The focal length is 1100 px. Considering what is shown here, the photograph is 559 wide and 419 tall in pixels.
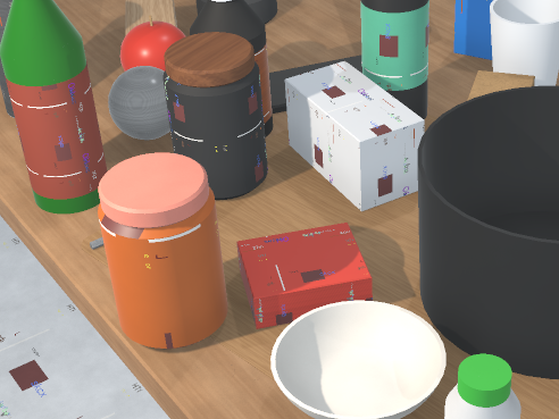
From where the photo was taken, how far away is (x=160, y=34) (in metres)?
1.056

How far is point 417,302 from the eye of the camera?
31.42 inches

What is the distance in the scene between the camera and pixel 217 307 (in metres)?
0.772

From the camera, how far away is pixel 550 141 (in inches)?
33.02

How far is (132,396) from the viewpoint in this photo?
5.256 feet

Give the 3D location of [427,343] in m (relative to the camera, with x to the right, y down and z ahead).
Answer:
(0.099, 0.089, 0.725)

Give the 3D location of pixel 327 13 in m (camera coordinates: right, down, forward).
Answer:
(0.054, -0.217, 1.216)

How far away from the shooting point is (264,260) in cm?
80.4

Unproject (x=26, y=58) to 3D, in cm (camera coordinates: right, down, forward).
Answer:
(-19.1, -11.4, 84.4)

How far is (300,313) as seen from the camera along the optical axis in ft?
2.576

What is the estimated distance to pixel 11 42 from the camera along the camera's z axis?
846 millimetres

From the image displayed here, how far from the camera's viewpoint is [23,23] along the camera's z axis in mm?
839

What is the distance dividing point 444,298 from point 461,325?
0.86 inches
